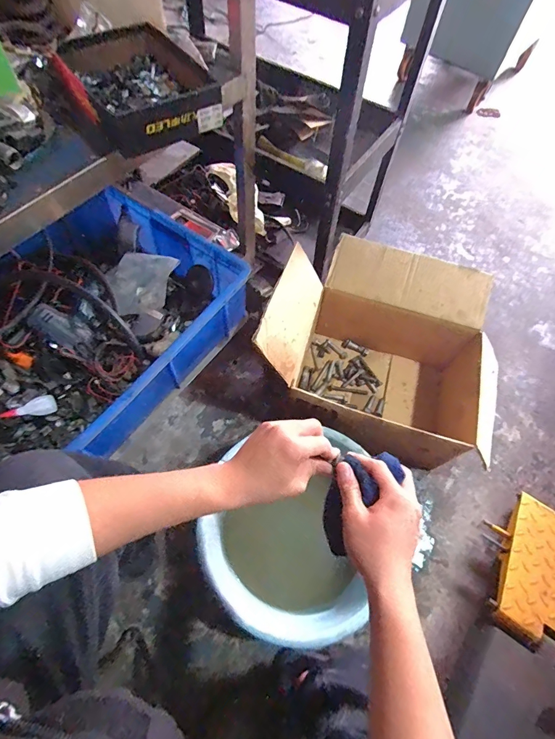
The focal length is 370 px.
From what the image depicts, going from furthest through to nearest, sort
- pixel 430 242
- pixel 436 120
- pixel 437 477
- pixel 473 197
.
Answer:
pixel 436 120 > pixel 473 197 > pixel 430 242 > pixel 437 477

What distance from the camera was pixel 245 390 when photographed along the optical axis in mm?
1040

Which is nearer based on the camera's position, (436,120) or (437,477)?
(437,477)

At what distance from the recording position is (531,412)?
104.1 cm

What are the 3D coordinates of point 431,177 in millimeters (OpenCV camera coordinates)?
(649, -807, 1541)

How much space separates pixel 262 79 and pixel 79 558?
1.11 m

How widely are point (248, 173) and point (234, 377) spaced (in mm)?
511

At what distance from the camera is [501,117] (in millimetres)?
1797

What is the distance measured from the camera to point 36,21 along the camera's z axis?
524mm

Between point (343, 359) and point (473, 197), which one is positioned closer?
point (343, 359)

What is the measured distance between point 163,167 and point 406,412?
1.22 m

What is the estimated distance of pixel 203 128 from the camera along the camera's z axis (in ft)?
1.73

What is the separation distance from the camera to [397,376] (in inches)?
41.20

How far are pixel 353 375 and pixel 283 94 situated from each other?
2.519 ft

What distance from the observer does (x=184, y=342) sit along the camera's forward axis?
2.206ft

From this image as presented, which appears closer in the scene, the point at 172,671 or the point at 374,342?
the point at 172,671

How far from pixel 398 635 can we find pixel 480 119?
2.25m

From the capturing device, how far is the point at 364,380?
3.375 feet

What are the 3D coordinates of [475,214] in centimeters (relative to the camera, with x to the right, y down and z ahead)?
(77.9, -61.4, 144.7)

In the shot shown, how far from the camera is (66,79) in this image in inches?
19.73

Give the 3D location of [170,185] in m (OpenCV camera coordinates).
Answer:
(-0.348, -0.600, 1.192)

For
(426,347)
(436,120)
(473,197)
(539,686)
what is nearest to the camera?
(539,686)

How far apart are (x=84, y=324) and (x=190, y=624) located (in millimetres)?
660
